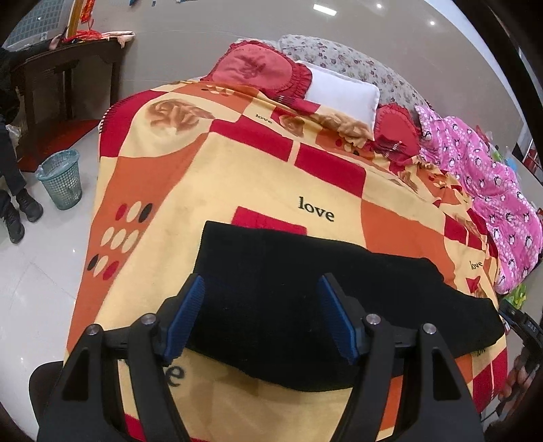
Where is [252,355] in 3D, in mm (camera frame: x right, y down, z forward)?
(-5, 86, 117)

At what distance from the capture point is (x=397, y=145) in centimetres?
69.4

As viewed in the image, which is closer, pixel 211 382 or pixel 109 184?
pixel 211 382

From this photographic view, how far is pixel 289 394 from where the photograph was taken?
118 mm

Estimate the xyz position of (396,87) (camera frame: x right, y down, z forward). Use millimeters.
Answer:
(658, -658, 695)

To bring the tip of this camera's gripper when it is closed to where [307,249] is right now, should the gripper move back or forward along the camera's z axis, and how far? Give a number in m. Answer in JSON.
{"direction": "forward", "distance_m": 0.055}

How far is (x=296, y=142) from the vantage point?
11.79 inches

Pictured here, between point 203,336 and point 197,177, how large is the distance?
0.621 feet

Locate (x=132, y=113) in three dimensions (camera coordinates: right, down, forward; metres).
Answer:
(-0.310, -0.265, 0.386)

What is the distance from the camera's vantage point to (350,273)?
181 mm

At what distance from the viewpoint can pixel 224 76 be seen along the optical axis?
0.676 meters

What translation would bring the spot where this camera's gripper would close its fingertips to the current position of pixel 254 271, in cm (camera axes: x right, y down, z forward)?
(-0.5, 0.3, 3.2)

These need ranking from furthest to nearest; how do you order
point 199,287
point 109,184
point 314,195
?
point 109,184 → point 314,195 → point 199,287

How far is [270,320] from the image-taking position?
13.6 cm

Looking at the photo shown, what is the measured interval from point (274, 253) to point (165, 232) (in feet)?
0.348

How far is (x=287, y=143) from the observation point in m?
0.294

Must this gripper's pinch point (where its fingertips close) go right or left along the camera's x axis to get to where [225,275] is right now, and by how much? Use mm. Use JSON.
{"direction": "left", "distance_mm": 27}

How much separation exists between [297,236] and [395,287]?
0.400 feet

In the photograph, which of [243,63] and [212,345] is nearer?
[212,345]

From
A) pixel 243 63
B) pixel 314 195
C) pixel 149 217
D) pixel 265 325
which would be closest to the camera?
pixel 265 325

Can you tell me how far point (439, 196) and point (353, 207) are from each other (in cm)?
62.7

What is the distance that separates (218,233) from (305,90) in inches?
29.23

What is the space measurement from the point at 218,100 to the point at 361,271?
606 mm

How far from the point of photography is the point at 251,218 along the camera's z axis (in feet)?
0.786

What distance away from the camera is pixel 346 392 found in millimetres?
122

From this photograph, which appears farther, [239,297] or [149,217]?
[149,217]

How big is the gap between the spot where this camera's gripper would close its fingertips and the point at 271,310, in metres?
0.032
